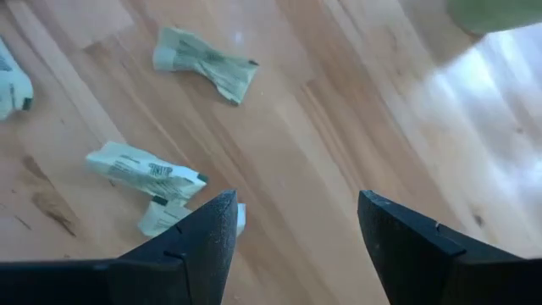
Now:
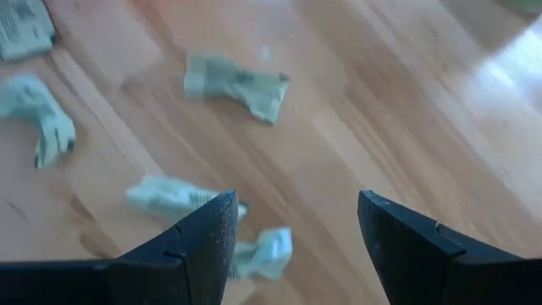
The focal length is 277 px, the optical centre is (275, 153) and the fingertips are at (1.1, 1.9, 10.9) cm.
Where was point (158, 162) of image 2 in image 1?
[121, 130]
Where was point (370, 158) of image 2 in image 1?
[324, 145]
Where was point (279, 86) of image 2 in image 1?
[248, 70]
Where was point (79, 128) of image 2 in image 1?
[37, 87]
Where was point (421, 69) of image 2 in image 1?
[378, 71]
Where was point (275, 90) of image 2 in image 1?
[243, 73]
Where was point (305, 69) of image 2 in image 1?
[274, 57]
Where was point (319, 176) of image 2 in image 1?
[276, 158]
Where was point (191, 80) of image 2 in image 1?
[161, 54]
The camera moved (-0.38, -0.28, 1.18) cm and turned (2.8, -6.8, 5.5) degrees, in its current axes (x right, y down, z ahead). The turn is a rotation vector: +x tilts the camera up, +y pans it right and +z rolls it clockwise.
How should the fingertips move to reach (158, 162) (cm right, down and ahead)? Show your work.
Match in image 1: (121, 130)
Lens distortion: small
With the camera's turn undone = (121, 130) rotated by (-2.8, 6.8, -5.5) degrees = (161, 157)
Shift in y = 157 - 162 = -5 px, too small to triangulate
Estimated depth: about 16.0 cm
Right of the camera = (x - centre x) * depth / focal length = (158 - 275) * 16.0 / 277 = -6.8 cm
Down from the camera = (y - centre y) * depth / focal length = (162 - 153) * 16.0 / 277 = 0.5 cm
From the fingertips = (right, down, depth) - fingertips = (-6.8, 0.5, 16.0) - (1.1, 1.9, 10.9) = (-7.9, -1.4, 5.1) cm
Between the fingers? no
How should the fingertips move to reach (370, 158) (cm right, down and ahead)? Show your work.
Match in image 1: (324, 145)
Lens distortion: small
With the camera's turn undone = (324, 145) rotated by (-2.8, 6.8, -5.5) degrees = (358, 152)
Shift in x = 358 - 370 = -12 px
Pixels from centre = 358 - 275 = 83 px
Depth = (focal length * move right - pixels from centre * move ahead) / shift = (277 * (-0.38) - 83 * 1.18) / (-12) = (-105.26 - 97.94) / (-12) = -203.2 / (-12) = 16.9 cm
Right of the camera = (x - centre x) * depth / focal length = (370 - 275) * 16.9 / 277 = 5.8 cm
Down from the camera = (y - centre y) * depth / focal length = (158 - 153) * 16.9 / 277 = 0.3 cm
From the fingertips = (right, down, depth) - fingertips = (5.8, 0.3, 16.9) - (1.1, 1.9, 10.9) = (4.7, -1.6, 6.0) cm
Between the fingers? no
